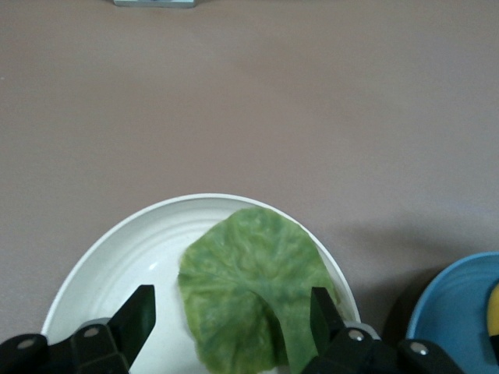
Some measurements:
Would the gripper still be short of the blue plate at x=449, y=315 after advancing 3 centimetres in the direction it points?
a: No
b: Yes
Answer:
b
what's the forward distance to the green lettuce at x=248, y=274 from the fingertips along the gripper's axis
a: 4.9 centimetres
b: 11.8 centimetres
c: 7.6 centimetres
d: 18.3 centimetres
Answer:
a
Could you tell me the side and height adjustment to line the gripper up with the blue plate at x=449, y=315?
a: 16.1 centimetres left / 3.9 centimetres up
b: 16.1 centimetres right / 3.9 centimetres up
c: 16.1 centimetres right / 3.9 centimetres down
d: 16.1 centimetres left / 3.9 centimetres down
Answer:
c
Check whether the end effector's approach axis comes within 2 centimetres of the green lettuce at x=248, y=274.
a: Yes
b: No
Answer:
a
